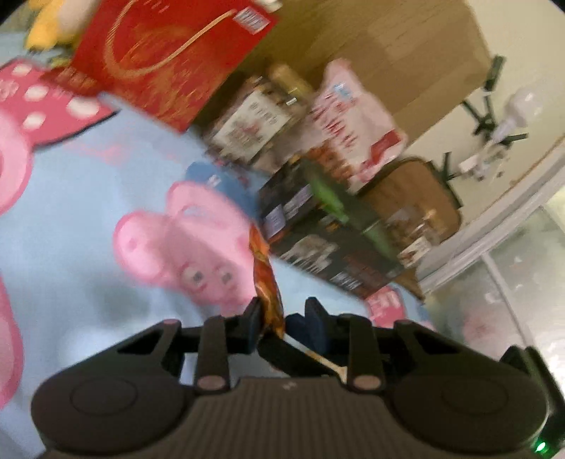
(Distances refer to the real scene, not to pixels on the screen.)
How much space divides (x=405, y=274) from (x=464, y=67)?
0.542 metres

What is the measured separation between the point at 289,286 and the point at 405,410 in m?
0.226

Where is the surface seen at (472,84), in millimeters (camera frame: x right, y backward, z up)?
(396, -386, 342)

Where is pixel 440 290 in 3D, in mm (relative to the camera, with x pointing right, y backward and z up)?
(473, -716, -149)

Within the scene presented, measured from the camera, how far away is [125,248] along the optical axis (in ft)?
0.511

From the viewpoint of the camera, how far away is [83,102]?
0.614ft

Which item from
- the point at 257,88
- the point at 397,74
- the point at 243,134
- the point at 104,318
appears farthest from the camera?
the point at 397,74

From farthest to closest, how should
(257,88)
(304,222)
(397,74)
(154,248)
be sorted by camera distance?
(397,74) > (257,88) > (304,222) > (154,248)

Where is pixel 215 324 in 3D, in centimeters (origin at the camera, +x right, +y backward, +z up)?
(-2.8, -9.3, -3.1)

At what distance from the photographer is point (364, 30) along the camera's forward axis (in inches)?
12.56

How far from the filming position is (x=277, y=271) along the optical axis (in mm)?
274

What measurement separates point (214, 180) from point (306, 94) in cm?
17.3

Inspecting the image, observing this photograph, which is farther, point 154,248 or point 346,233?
point 346,233

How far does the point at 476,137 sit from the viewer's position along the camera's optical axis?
1.586ft

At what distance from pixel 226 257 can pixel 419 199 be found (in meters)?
0.527

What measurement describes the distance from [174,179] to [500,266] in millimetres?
821

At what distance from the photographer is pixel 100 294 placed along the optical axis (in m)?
0.125

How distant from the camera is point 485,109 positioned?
0.428m

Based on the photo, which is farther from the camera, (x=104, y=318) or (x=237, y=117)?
(x=237, y=117)

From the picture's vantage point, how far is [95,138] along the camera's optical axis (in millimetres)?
181

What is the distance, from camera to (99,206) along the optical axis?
0.155 metres

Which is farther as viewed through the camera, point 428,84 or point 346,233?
point 428,84

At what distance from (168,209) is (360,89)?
14.38 inches
